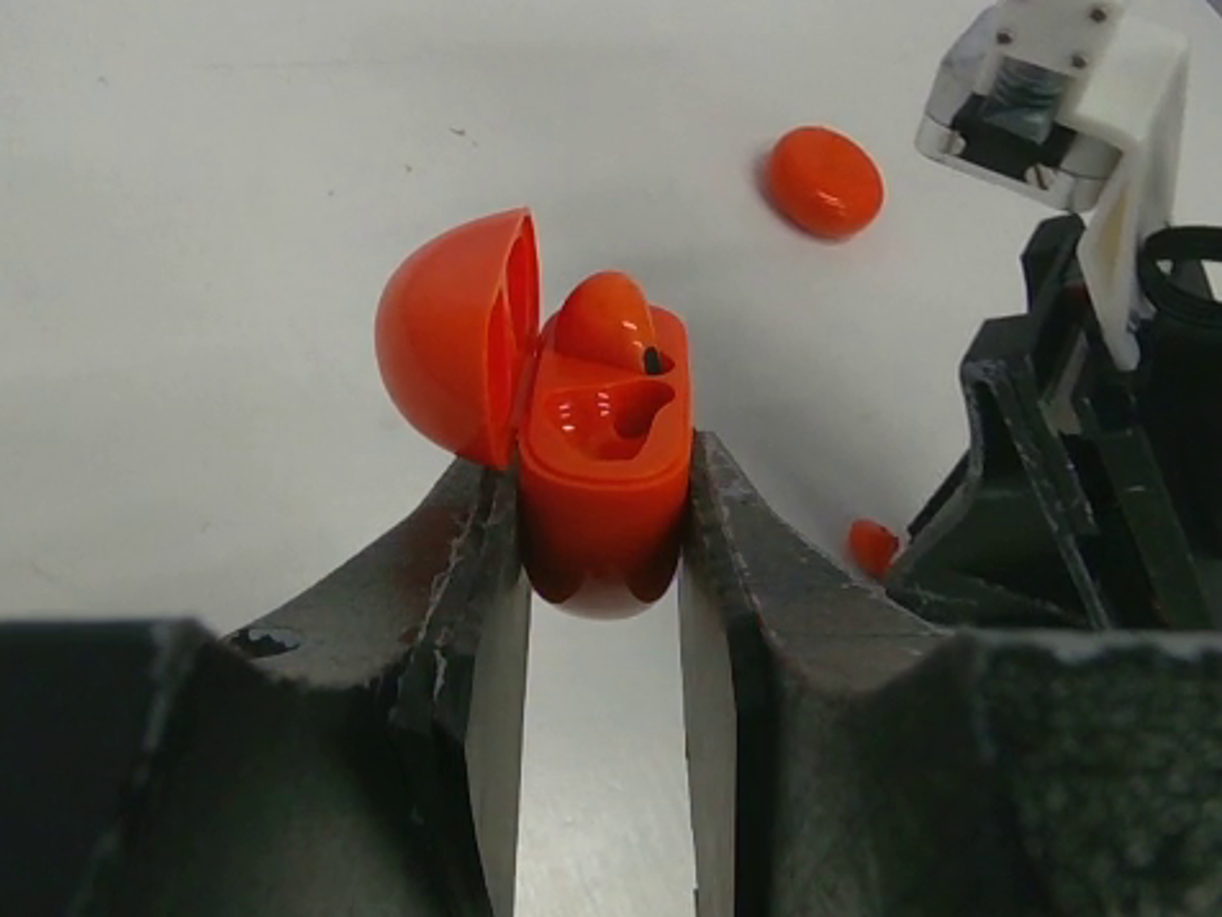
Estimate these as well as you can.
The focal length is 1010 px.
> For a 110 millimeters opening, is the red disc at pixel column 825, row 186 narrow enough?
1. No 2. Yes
2.
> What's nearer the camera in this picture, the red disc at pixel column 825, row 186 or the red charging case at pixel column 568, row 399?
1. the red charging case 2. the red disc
1.
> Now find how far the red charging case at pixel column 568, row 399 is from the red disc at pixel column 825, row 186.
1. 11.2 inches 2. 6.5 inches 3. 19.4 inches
1.
